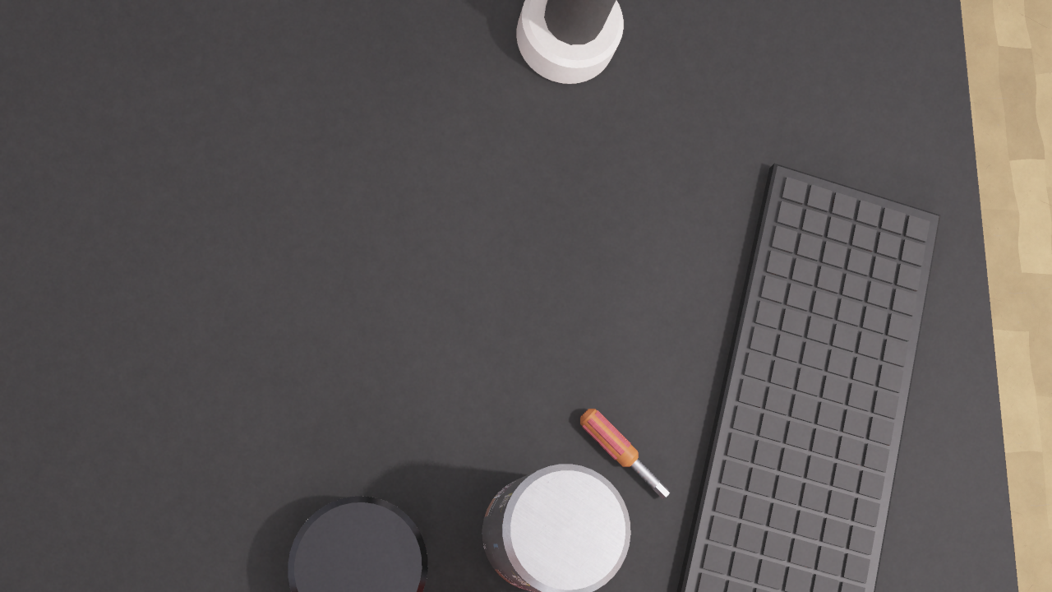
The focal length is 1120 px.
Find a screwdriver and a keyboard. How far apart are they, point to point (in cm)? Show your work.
Screwdriver: pixel (619, 447), depth: about 74.1 cm
Keyboard: pixel (813, 393), depth: about 76.8 cm
Offset across the image: about 14.0 cm
Depth offset = 76.8 - 74.1 = 2.7 cm
Distance = sqrt(offset across the image^2 + depth offset^2) = sqrt(14.0^2 + 2.7^2) = 14.3 cm
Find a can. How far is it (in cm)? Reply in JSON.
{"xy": [557, 530], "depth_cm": 62.8}
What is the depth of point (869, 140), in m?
0.837
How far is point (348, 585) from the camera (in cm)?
67.6
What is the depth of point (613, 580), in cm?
73.6
